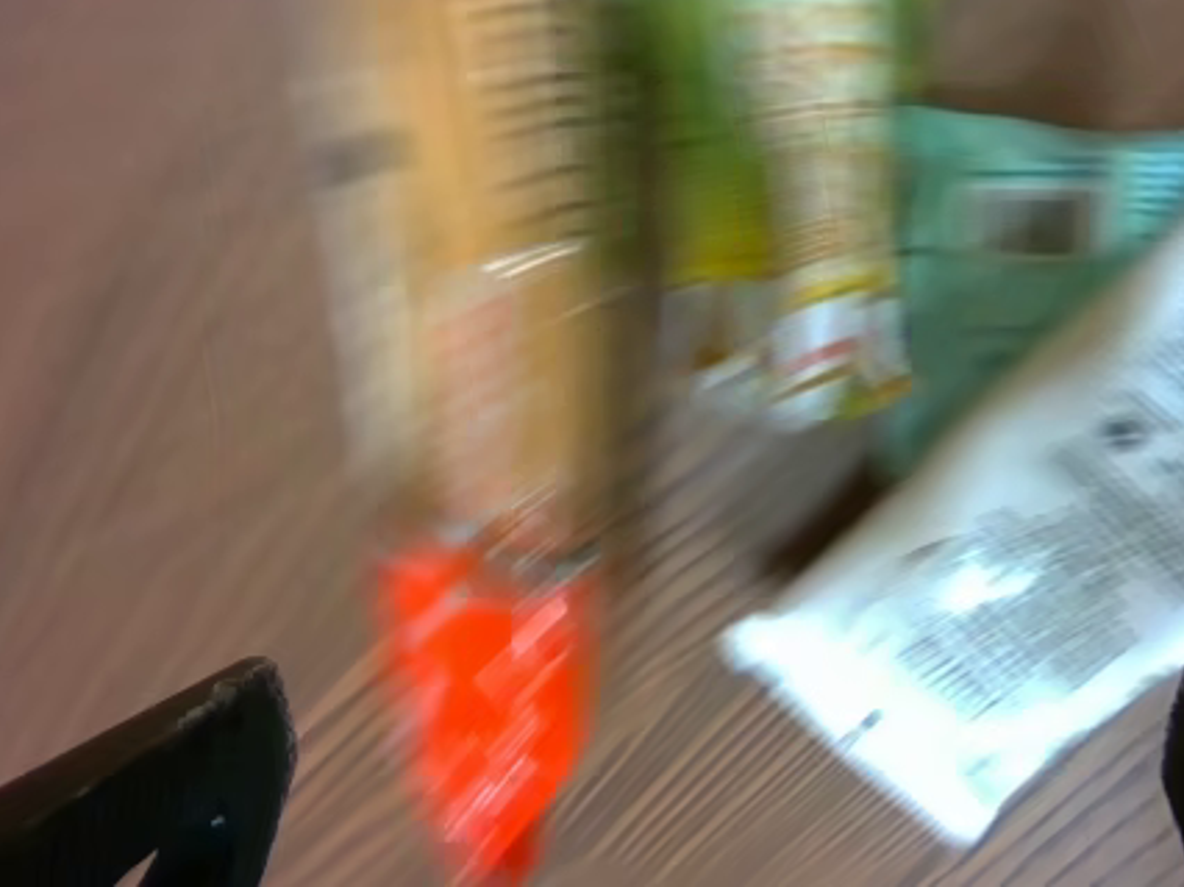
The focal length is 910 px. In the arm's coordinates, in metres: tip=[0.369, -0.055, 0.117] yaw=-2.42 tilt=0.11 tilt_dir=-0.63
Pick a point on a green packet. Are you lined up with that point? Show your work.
Green packet: pixel (1040, 204)
Where the gripper would land: (740, 366)
Gap right in the picture ~ 0.067 m
Gap up in the picture ~ 0.037 m
Picture right, in the arm's axes = (cos(yaw), sin(yaw)) = (cos(-2.42), sin(-2.42)) = (-0.751, -0.661)
Picture up, in the arm's axes = (-sin(yaw), cos(yaw)) = (0.661, -0.751)
Move = gap right * picture right + gap up * picture up = 0.067 * (-0.751, -0.661) + 0.037 * (0.661, -0.751) = (-0.026, -0.072) m
Target = tip + move = (0.369, -0.055) + (-0.026, -0.072) = (0.343, -0.127) m
Length of the move = sqrt((-0.026)**2 + (-0.072)**2) = 0.077 m
Lined up (within 0.02 m)? 0.077 >= 0.02, so no
